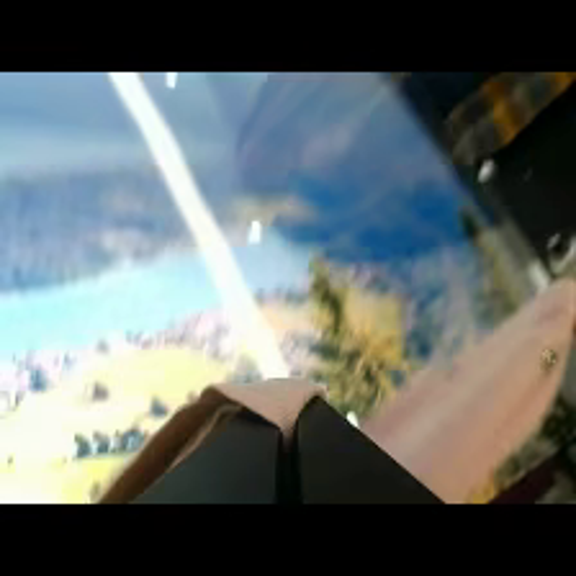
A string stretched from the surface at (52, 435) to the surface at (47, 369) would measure 0.05 meters.
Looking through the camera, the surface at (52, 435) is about 0.40 meters away.
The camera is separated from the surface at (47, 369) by 0.42 meters.
